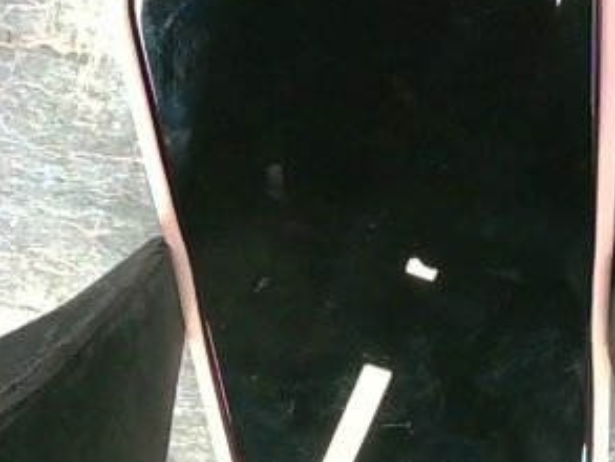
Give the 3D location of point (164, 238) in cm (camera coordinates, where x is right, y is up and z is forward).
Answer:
(-2.4, -0.1, 14.6)

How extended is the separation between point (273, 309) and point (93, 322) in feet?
0.151

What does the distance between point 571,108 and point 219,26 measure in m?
0.056

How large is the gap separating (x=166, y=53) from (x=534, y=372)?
0.086 metres

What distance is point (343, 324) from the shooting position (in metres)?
0.149

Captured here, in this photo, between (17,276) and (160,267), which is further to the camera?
(17,276)

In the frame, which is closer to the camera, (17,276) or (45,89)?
(45,89)

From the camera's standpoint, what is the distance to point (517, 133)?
5.03 inches

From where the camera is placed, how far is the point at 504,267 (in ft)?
0.460

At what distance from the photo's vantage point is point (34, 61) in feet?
0.462

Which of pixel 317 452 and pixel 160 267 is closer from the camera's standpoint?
pixel 160 267

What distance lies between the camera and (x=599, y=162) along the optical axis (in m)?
0.130

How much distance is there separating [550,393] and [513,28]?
71 millimetres

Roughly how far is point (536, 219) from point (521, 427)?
0.045 metres

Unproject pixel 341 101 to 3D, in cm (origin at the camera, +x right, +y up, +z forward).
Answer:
(0.5, 2.0, 12.8)

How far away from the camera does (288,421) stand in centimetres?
16.2

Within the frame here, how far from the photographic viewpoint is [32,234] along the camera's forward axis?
0.159 metres

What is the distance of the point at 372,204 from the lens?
0.449 feet

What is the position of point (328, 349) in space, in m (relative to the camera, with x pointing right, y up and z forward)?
(0.004, -0.021, 0.153)

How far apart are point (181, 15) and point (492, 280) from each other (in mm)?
68

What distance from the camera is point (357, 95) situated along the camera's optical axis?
0.127m
